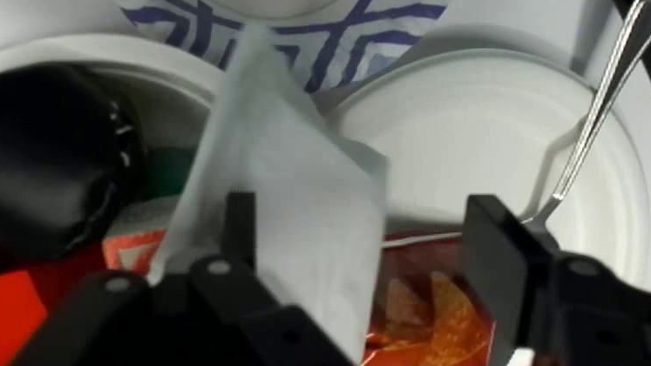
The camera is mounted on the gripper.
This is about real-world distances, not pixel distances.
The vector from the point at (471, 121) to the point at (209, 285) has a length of 21.0 cm.
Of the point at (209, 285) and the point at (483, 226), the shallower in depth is the point at (209, 285).
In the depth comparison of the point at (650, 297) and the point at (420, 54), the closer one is the point at (650, 297).
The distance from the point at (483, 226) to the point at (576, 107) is 16.9 cm.
